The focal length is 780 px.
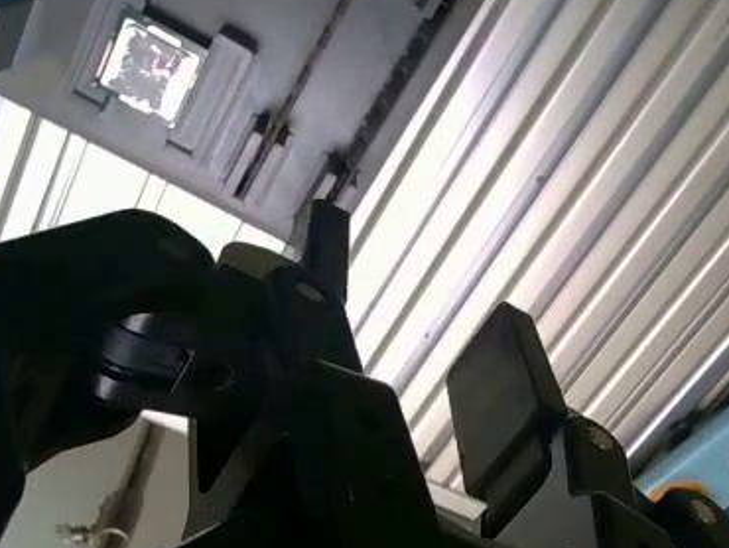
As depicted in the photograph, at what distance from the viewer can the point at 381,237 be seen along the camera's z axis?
38.4 centimetres

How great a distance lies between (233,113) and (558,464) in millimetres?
267

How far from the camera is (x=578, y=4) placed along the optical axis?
0.34m

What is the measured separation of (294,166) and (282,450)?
27.4 centimetres

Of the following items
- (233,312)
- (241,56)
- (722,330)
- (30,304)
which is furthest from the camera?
(722,330)

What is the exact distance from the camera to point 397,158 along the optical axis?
367 mm

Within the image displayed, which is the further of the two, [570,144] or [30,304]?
[570,144]

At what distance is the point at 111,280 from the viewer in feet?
0.33

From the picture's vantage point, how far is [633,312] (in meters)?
0.40

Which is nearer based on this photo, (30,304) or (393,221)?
(30,304)

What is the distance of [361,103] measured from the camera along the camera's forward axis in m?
0.35

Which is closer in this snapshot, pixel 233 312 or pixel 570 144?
pixel 233 312

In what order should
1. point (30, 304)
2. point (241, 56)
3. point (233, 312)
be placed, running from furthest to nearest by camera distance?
point (241, 56) > point (233, 312) > point (30, 304)

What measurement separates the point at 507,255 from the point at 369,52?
4.78 inches

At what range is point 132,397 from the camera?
111 mm

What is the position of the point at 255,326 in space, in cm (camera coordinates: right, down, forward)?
(-1.6, 0.8, 11.6)

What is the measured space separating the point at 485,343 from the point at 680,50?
0.25 meters

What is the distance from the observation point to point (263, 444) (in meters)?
0.10

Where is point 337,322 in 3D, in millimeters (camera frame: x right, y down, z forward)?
(-4, 7, 118)

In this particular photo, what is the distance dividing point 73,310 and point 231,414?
31mm

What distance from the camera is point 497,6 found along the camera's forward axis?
33.9cm

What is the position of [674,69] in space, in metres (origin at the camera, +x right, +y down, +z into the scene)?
(0.140, -0.092, 0.351)
